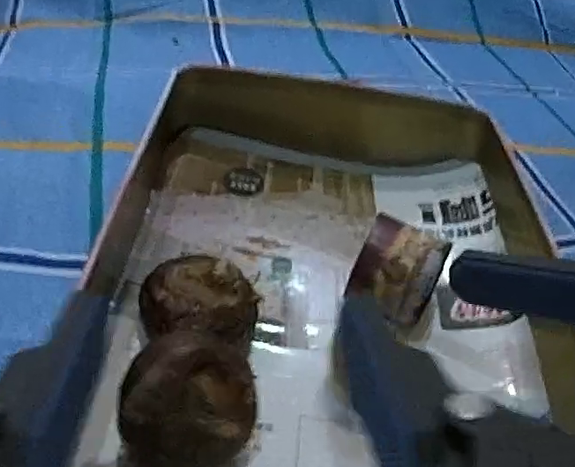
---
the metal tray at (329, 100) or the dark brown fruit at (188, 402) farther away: metal tray
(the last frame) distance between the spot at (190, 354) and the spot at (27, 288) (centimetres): 8.2
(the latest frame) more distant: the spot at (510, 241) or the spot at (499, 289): spot at (510, 241)
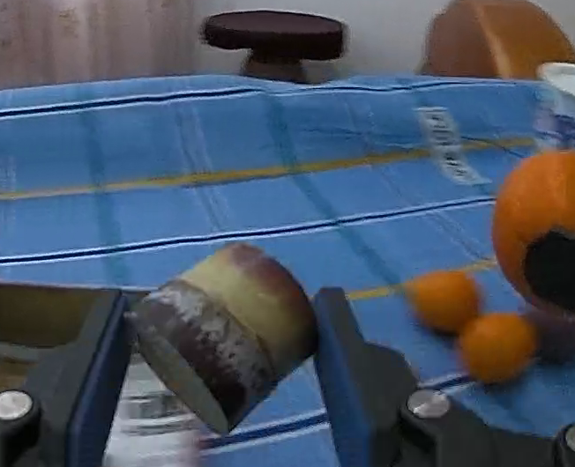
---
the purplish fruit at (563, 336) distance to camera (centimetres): 25.8
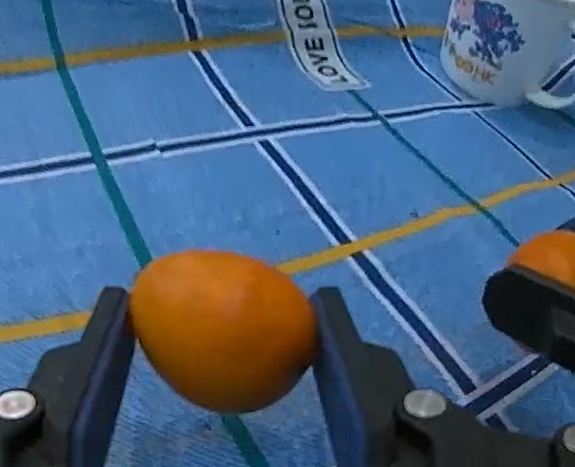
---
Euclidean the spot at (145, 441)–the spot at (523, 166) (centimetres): 24.7
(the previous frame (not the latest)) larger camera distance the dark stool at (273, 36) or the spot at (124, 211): dark stool at (273, 36)
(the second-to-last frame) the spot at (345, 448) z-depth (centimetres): 8.9
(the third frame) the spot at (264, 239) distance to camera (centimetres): 20.8
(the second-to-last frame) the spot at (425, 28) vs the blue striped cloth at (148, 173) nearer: blue striped cloth at (148, 173)
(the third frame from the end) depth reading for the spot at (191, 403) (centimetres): 13.4
